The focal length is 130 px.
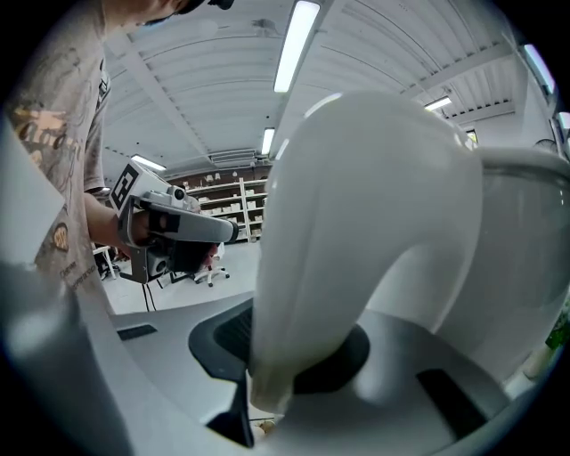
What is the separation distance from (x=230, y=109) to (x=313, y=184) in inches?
116.01

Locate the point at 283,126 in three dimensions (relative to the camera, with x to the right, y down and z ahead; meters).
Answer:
(-0.051, -2.313, 2.670)

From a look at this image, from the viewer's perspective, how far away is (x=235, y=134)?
104.64 inches

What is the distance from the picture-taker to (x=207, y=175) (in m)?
3.61

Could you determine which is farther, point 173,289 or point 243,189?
point 243,189

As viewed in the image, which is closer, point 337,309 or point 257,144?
point 337,309

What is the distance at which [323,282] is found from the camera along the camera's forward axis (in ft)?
0.15

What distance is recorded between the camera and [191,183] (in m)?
3.56

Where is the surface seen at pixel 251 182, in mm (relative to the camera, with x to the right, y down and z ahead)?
(-1042, -1358, 3916)

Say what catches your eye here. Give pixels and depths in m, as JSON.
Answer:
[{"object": "white handle", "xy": [356, 223], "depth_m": 0.044}]

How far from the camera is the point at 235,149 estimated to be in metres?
3.35

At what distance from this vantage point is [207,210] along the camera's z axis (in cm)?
366.3

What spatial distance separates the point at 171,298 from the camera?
52.00 inches

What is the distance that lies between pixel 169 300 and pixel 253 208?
3147mm

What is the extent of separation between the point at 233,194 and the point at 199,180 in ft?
3.90

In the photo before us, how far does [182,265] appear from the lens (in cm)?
16.7

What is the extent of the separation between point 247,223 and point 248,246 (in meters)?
0.75

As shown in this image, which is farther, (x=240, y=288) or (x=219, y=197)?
(x=219, y=197)
